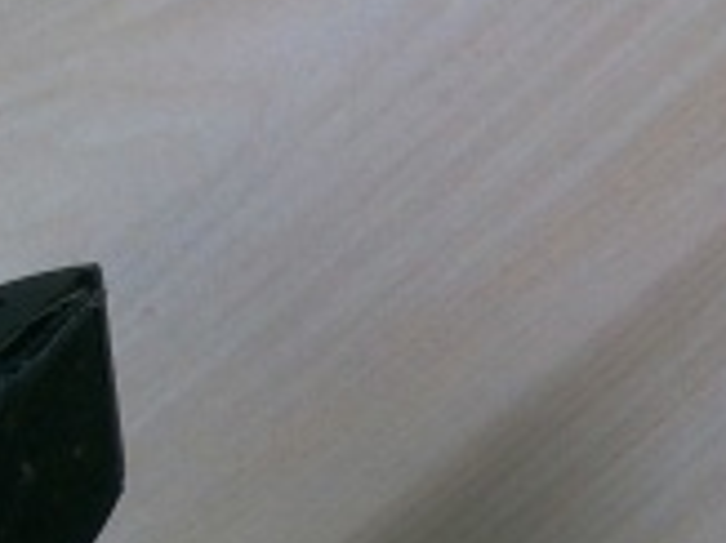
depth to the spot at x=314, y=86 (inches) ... 6.9
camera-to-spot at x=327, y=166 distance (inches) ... 6.8
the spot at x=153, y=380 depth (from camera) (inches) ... 6.5
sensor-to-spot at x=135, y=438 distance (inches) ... 6.4
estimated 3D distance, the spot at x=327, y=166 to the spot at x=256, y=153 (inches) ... 0.5
